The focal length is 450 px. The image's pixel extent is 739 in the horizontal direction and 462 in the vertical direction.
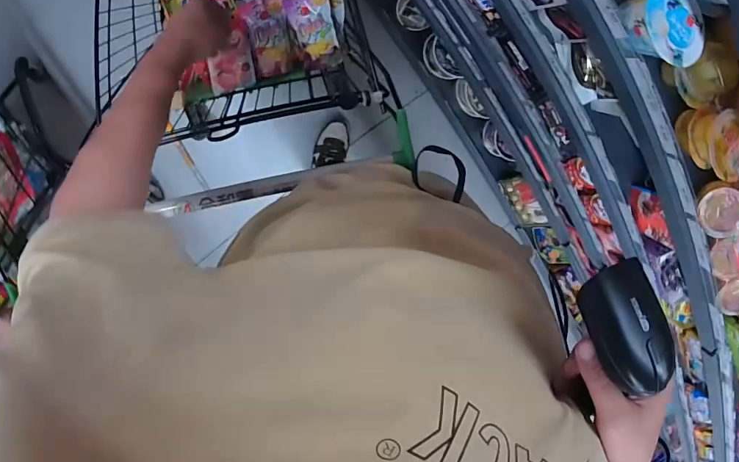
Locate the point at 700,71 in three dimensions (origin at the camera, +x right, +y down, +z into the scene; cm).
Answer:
(41.4, -20.7, 43.0)

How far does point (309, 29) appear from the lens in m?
0.748

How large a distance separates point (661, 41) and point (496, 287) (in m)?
0.362

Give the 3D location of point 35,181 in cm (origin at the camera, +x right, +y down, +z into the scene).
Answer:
(-85.9, -13.5, 92.6)

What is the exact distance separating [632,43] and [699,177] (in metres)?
0.227

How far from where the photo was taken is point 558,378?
34.4 centimetres

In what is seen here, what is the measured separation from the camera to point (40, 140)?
1.066 m

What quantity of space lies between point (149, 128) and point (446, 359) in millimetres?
386

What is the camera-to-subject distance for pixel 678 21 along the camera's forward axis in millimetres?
404

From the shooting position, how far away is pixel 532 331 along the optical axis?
359 mm

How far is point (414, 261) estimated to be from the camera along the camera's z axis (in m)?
0.319

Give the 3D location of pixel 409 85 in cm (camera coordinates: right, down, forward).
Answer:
(13.3, -49.8, 148.8)

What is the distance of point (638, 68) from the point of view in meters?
0.483

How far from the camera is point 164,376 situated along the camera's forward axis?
0.677 ft

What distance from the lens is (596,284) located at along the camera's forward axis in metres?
0.291
